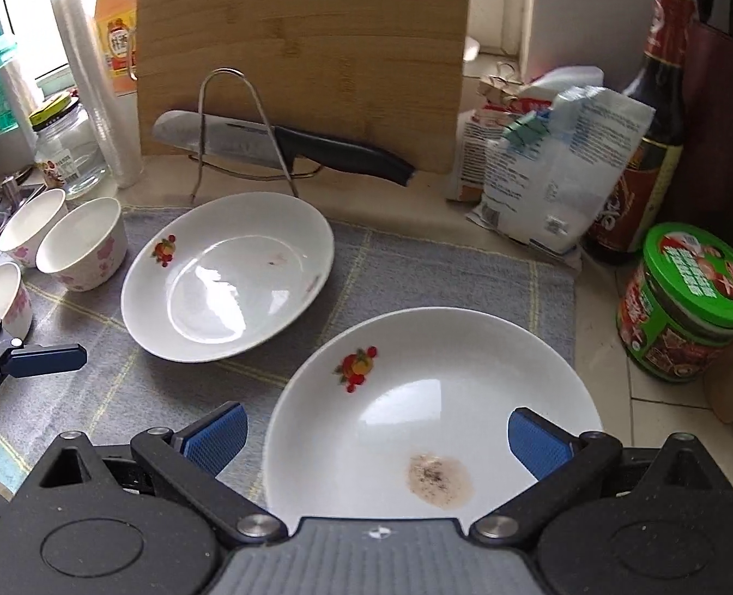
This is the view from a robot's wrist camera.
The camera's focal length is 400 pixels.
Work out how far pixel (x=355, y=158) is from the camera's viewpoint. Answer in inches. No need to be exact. 12 inches
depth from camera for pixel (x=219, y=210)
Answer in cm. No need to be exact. 35 centimetres
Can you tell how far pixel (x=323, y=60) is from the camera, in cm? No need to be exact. 30 centimetres
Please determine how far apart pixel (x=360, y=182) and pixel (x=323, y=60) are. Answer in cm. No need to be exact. 14 centimetres
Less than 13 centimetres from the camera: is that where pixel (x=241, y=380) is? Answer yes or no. no
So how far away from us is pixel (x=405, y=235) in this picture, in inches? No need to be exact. 14 inches
